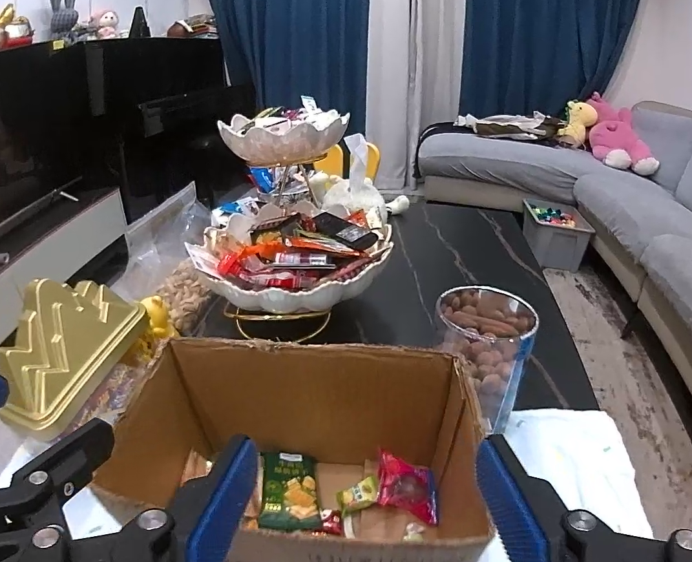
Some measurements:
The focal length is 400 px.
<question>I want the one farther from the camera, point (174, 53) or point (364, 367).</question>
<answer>Point (174, 53)</answer>
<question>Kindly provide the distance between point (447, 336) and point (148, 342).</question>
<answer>0.342 meters</answer>
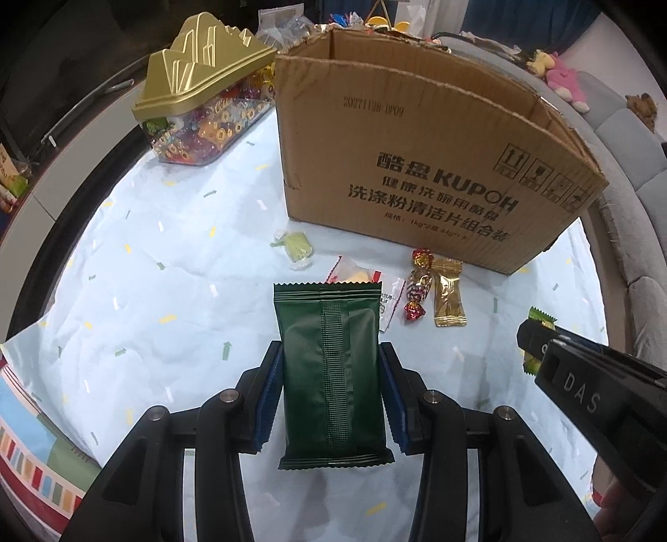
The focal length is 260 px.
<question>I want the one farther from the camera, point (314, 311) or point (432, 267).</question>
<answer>Point (432, 267)</answer>
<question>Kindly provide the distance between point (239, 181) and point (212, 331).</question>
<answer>0.164 meters</answer>
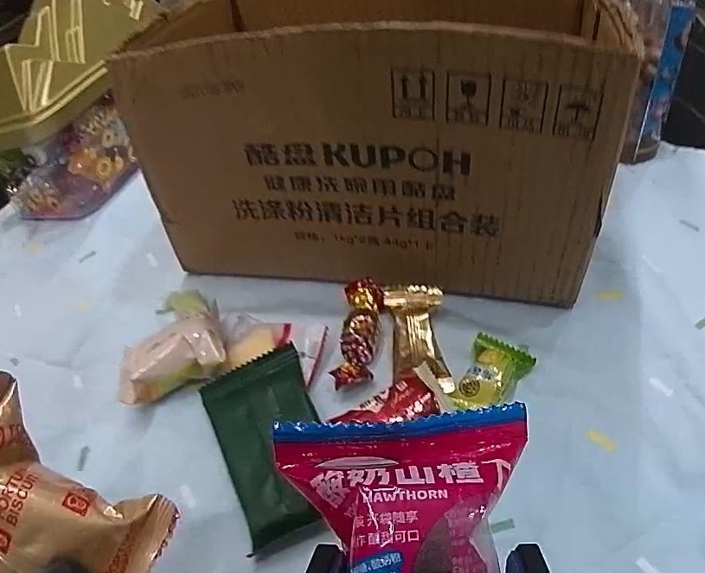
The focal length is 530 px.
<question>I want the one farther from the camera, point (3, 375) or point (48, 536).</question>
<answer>Point (3, 375)</answer>
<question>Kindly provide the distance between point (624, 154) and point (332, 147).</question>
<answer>0.251 meters</answer>
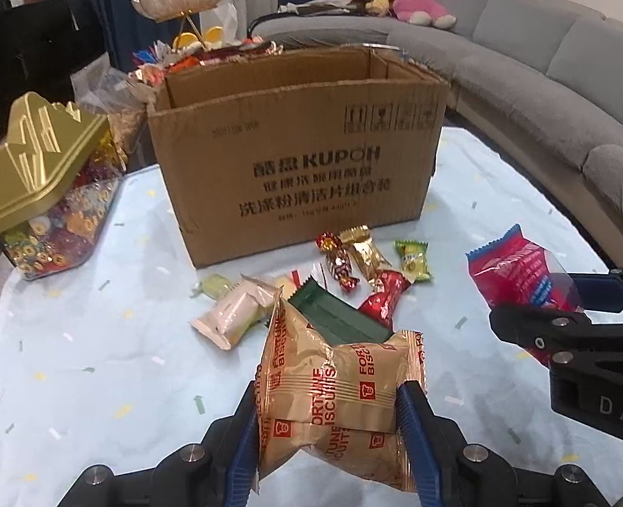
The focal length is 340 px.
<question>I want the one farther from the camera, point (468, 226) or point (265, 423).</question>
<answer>Point (468, 226)</answer>
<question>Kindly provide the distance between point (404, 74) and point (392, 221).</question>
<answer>0.154 meters</answer>
